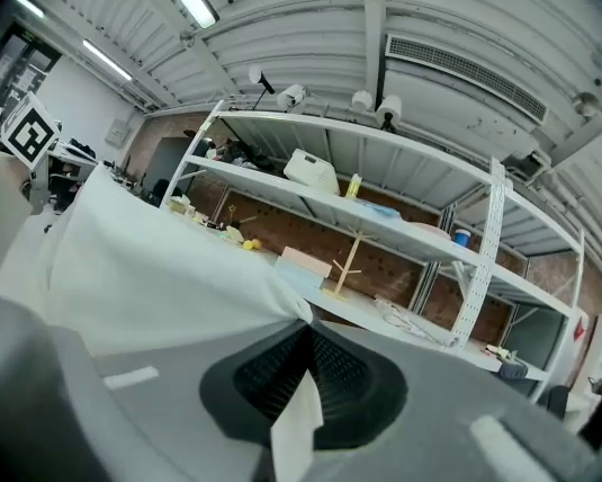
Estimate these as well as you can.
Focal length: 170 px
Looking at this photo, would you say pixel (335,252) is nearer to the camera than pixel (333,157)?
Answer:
No.
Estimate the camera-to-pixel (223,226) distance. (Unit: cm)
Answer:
120.5 cm.
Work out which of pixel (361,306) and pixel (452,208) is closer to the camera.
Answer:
Pixel (361,306).
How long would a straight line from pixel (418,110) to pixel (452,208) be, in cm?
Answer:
84.2 cm.
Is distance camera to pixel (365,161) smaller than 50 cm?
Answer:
No.
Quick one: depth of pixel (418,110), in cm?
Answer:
99.1 cm.
